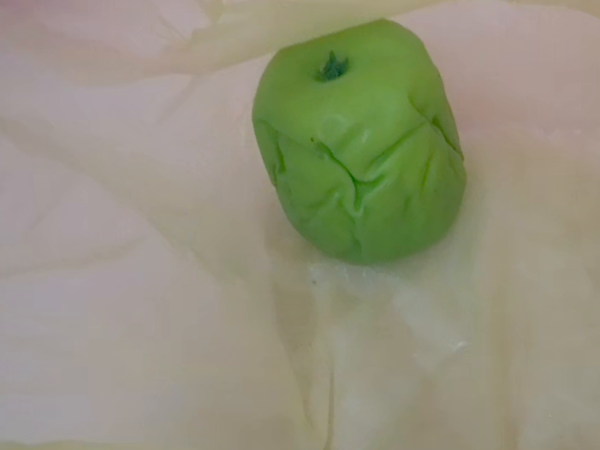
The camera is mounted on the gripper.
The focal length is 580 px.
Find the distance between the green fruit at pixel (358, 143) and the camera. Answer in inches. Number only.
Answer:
7.1
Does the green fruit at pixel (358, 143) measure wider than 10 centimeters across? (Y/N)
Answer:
N
